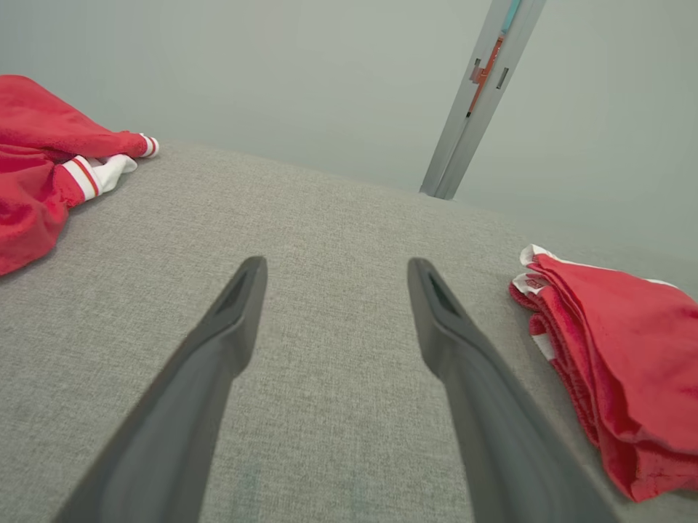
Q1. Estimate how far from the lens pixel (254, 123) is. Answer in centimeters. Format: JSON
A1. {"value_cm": 68.3}

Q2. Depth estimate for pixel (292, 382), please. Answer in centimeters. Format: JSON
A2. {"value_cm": 19.4}

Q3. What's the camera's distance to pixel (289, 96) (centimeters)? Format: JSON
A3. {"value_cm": 64.9}

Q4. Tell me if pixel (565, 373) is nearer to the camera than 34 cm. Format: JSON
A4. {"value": true}

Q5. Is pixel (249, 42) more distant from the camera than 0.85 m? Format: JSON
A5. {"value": false}

